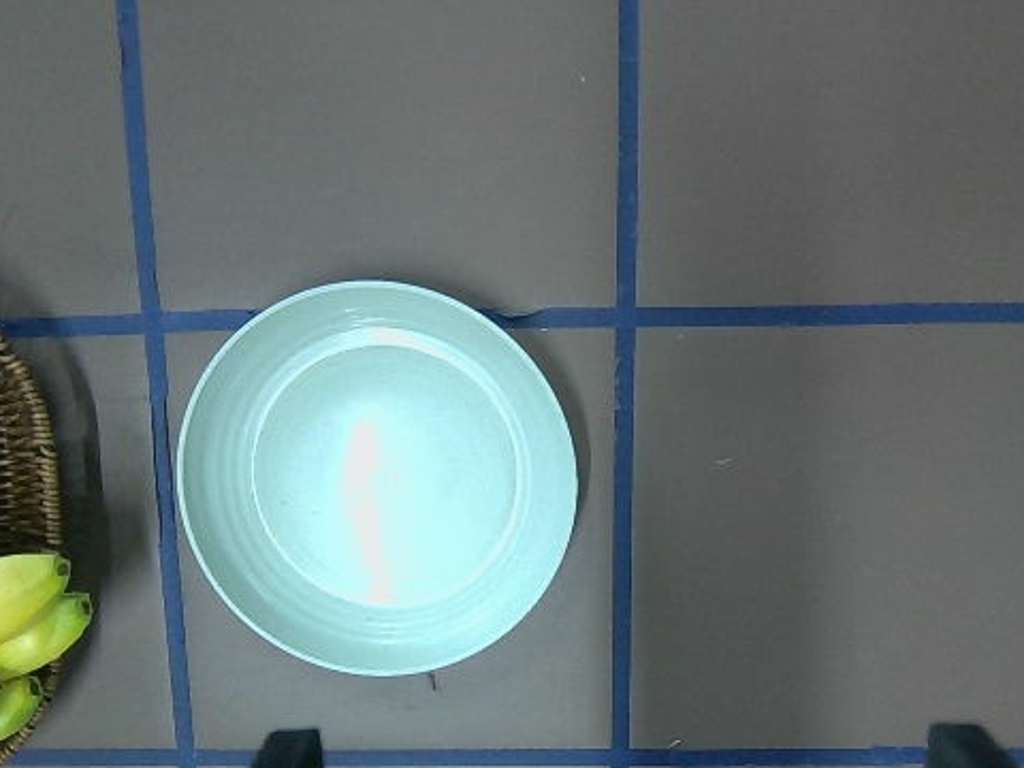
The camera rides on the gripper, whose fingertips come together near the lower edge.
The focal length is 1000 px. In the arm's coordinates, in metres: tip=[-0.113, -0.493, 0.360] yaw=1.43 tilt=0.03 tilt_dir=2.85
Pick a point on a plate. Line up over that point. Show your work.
Plate: pixel (378, 459)
Going straight down, the gripper lands at: (585, 459)
Gap right in the image ≈ -0.104 m
Gap up in the image ≈ 0.002 m
Image right, in the arm's axes = (cos(yaw), sin(yaw)) = (cos(1.43), sin(1.43)) = (0.140, 0.990)
Image up, in the arm's axes = (-sin(yaw), cos(yaw)) = (-0.990, 0.140)
Move = gap right × image right + gap up × image up = -0.104 × (0.140, 0.990) + 0.002 × (-0.990, 0.140) = (-0.017, -0.103) m
Target = tip + move = (-0.113, -0.493) + (-0.017, -0.103) = (-0.130, -0.596) m
Distance to move = √((-0.017)² + (-0.103)²) = 0.104 m
Lined up before the move (within 0.02 m)? 0.104 ≥ 0.02, so no
